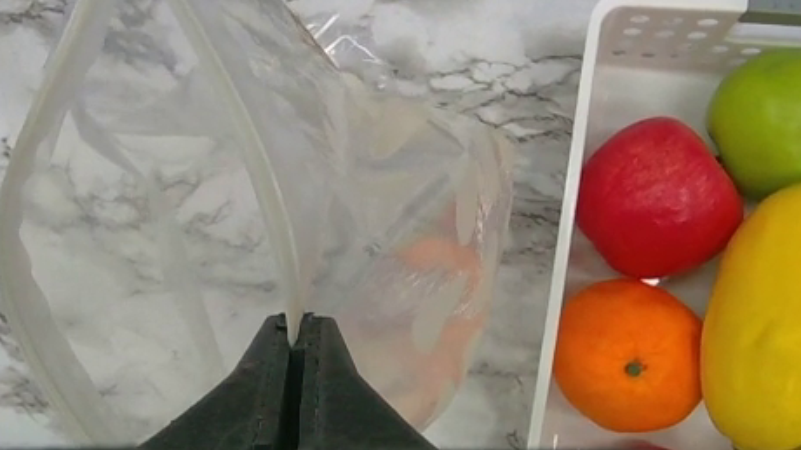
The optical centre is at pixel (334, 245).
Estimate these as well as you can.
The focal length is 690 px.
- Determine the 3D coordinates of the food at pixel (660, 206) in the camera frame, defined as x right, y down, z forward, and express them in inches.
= (5.8, -0.7, 12.1)
